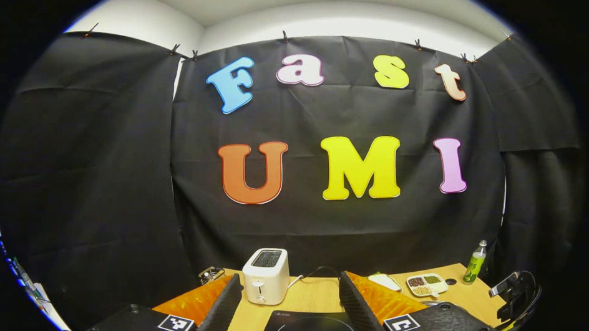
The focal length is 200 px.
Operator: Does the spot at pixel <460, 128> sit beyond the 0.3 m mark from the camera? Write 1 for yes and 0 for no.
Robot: 1
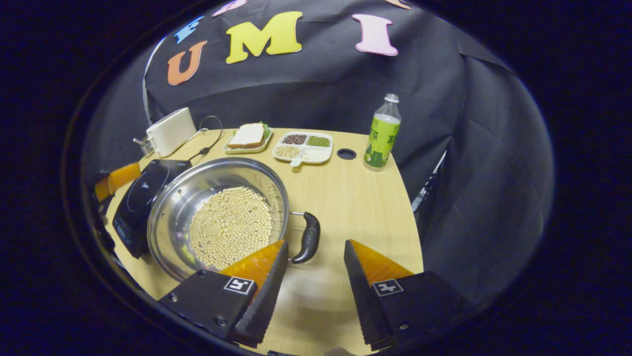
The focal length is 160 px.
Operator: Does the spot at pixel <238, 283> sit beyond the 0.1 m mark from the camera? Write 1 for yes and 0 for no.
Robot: 0
